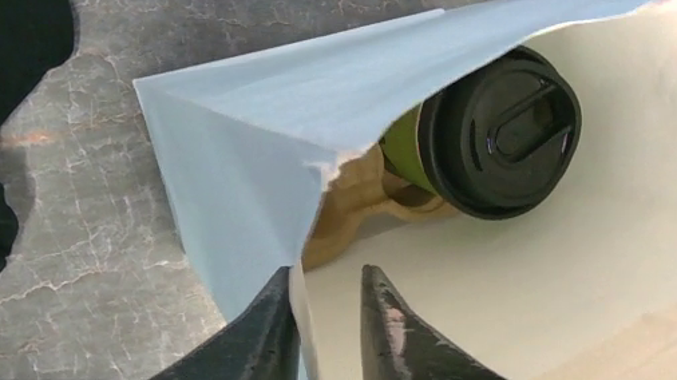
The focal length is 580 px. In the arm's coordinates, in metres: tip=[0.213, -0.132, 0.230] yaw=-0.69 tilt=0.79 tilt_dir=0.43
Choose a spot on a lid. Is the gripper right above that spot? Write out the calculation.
Lid: pixel (498, 129)
Going straight down, the gripper lands at: (180, 175)
Offset right in the image ≈ 0.127 m
Offset up in the image ≈ 0.031 m
Image right, in the arm's axes = (cos(yaw), sin(yaw)) = (cos(-0.69), sin(-0.69)) = (0.771, -0.637)
Image up, in the arm's axes = (-sin(yaw), cos(yaw)) = (0.637, 0.771)
Move = offset right · image right + offset up · image up = 0.127 · (0.771, -0.637) + 0.031 · (0.637, 0.771) = (0.118, -0.057) m
New position = tip + move = (0.213, -0.132) + (0.118, -0.057) = (0.331, -0.189) m
Distance to move = √(0.118² + (-0.057)²) = 0.131 m
Lined up (within 0.02 m)? 0.131 ≥ 0.02, so no
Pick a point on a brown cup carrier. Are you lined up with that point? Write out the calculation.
Brown cup carrier: pixel (367, 193)
Going straight down, the gripper lands at: (180, 175)
Offset right in the image ≈ 0.094 m
Offset up in the image ≈ -0.008 m
Image right, in the arm's axes = (cos(yaw), sin(yaw)) = (cos(-0.69), sin(-0.69)) = (0.771, -0.637)
Image up, in the arm's axes = (-sin(yaw), cos(yaw)) = (0.637, 0.771)
Move = offset right · image right + offset up · image up = 0.094 · (0.771, -0.637) + (-0.008) · (0.637, 0.771) = (0.067, -0.066) m
New position = tip + move = (0.213, -0.132) + (0.067, -0.066) = (0.280, -0.198) m
Distance to move = √(0.067² + (-0.066)²) = 0.094 m
Lined up (within 0.02 m)? 0.094 ≥ 0.02, so no
